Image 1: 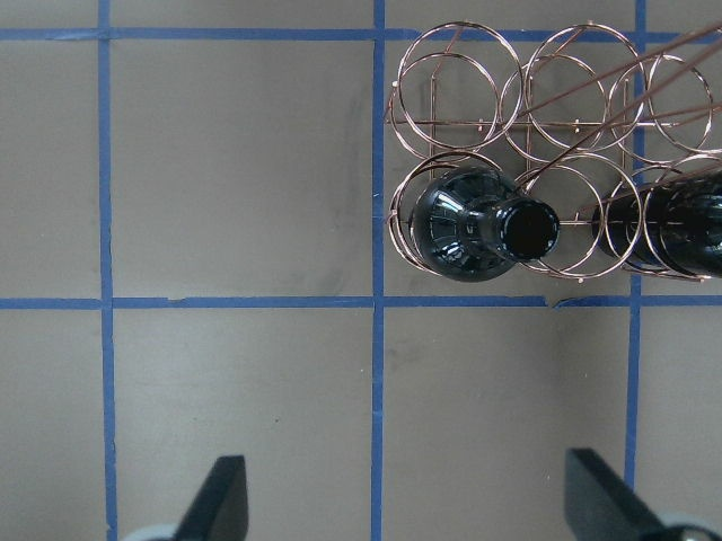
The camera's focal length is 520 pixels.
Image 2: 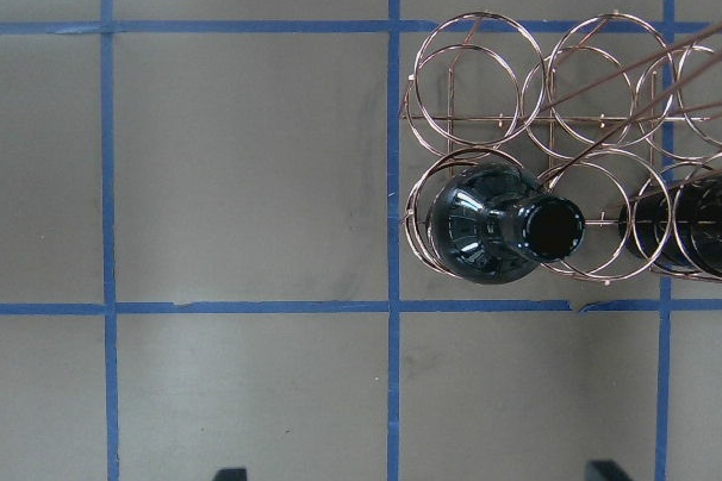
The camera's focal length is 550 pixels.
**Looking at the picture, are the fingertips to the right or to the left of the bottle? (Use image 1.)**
Left

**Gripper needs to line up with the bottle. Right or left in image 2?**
Right

